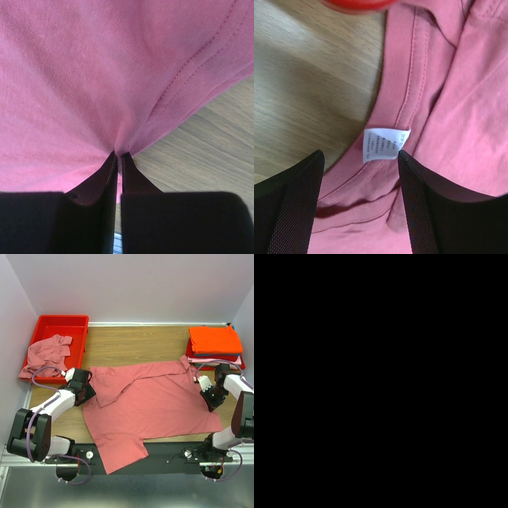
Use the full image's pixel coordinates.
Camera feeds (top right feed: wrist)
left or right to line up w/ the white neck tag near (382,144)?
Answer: right
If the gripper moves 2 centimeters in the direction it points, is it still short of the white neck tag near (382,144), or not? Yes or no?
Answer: no
